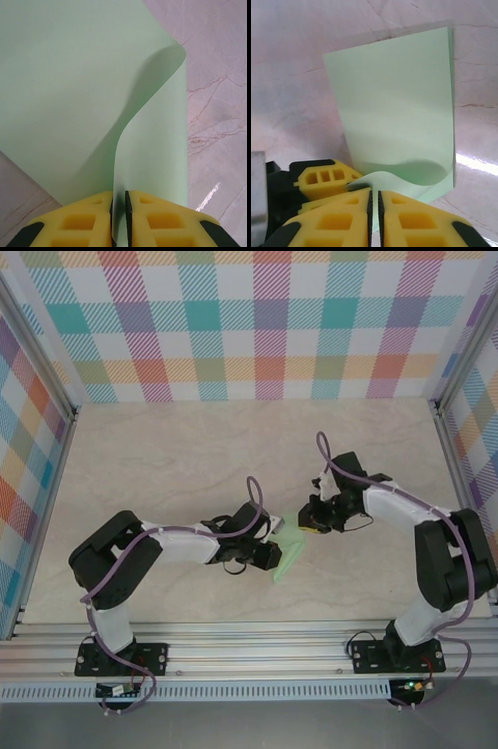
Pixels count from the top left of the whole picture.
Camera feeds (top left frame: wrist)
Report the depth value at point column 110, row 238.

6.8 cm.

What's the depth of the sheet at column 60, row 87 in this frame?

8.4 cm.

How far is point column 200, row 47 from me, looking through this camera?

12.2 cm.

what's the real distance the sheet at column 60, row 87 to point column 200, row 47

8.8 cm.

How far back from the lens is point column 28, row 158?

7.8 cm.

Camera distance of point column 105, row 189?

9.2 cm.

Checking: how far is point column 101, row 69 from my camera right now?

9.2 cm.

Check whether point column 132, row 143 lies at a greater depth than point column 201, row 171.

No.

